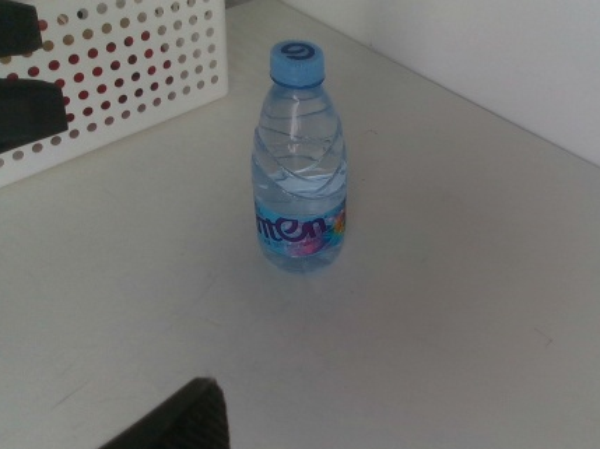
**Question:** Who's closer to the camera, the dustbin or the bottle? Return JSON.
**Answer:** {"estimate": "bottle"}

**Question:** What's the grasp width for the bottle, in centimeters? Return JSON.
**Answer:** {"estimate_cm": 6.2}

**Question:** Determine the length of the bottle. Measure in centimeters. Return JSON.
**Answer:** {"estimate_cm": 16.0}

